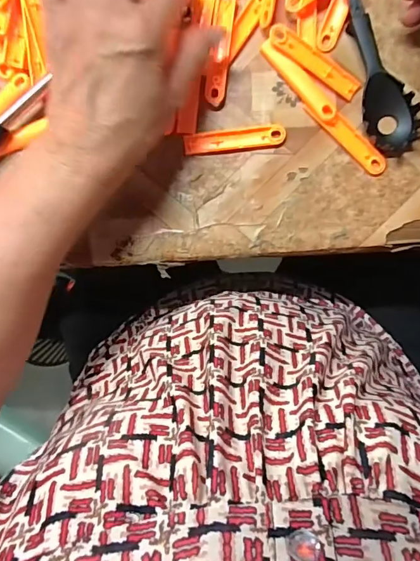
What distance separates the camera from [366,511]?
0.614 ft

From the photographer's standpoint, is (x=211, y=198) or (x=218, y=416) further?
(x=211, y=198)

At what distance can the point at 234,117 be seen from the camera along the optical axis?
0.324 meters

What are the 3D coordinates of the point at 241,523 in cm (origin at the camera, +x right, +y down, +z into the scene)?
(1.4, 10.6, 18.3)

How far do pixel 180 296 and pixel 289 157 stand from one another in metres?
0.186

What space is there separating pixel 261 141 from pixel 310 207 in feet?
0.205

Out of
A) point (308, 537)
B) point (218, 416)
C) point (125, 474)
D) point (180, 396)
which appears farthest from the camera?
point (180, 396)

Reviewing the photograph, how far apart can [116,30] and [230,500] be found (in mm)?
254

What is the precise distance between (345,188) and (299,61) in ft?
0.323

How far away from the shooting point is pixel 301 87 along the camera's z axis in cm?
31.3

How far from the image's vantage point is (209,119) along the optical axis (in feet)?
1.065

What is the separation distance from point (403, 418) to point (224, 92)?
0.828ft

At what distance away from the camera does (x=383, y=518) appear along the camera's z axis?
18.4 centimetres

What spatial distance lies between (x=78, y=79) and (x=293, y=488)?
0.252 m

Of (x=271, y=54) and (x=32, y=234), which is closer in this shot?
(x=32, y=234)

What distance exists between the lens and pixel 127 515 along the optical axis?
190 millimetres

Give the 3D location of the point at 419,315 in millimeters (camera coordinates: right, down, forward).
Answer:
(259, 43, 517)

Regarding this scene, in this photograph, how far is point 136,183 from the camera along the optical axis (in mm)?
333

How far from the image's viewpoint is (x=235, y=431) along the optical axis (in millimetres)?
235

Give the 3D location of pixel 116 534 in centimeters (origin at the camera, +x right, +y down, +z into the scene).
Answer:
(-4.0, 11.0, 18.3)

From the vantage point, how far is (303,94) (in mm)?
314

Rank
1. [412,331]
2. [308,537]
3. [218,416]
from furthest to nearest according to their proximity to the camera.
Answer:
[412,331] → [218,416] → [308,537]

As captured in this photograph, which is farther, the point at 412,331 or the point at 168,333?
the point at 412,331
